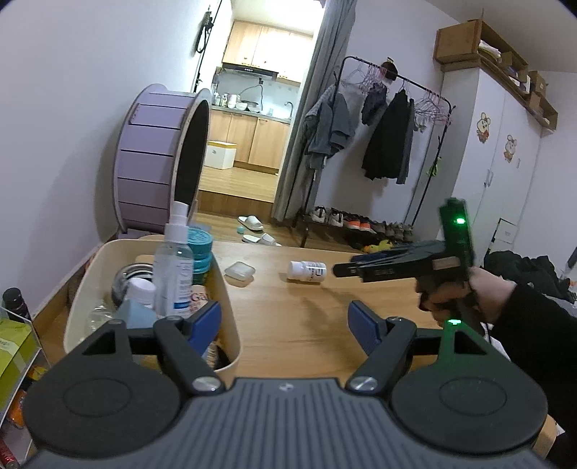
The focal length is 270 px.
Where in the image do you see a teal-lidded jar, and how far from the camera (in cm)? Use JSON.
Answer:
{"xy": [200, 249], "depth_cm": 27.0}

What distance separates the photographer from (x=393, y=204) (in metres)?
2.26

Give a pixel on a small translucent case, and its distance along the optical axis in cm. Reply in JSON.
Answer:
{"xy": [240, 272], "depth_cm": 40.1}

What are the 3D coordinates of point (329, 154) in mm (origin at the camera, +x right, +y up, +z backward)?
(298, 595, -1744)

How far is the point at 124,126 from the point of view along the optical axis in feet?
2.84

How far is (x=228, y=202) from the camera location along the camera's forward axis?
2.16m

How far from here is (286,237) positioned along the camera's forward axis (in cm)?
199.5

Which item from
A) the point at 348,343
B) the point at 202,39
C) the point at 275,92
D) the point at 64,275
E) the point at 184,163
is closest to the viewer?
the point at 348,343

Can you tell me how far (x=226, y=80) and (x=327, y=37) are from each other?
2096 mm

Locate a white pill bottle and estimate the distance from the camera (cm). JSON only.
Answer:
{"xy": [307, 271], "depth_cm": 42.4}

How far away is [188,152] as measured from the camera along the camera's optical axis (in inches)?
62.93

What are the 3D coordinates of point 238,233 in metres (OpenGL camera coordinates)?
(-0.329, 0.062, -1.874)

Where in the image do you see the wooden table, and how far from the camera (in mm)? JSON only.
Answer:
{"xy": [307, 325], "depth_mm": 338}

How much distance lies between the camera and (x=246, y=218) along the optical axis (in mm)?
2054

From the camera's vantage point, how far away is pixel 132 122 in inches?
35.09

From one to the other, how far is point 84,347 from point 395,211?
247.5cm

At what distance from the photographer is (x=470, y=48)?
1.34 metres

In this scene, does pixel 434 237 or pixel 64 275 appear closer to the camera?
pixel 64 275

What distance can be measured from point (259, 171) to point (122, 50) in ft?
9.01

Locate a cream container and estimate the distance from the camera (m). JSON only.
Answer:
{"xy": [228, 307], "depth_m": 0.229}

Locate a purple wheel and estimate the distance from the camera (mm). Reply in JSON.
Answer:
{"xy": [159, 162], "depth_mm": 935}

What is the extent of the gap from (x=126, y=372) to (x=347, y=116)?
1945mm

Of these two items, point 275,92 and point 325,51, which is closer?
point 325,51
